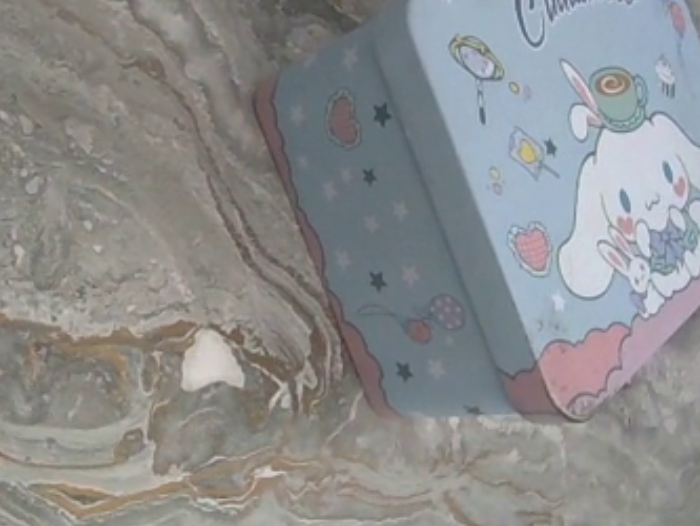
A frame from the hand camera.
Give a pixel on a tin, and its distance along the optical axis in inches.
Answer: column 549, row 179, 9.6 inches
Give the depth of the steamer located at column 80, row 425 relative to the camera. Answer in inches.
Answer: I don't see any steamer in this image.
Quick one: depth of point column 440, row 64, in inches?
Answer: Close to 8.7 inches.
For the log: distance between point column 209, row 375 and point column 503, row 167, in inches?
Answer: Around 4.1 inches.
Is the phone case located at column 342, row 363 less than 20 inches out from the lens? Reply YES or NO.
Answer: I can't see the phone case here.
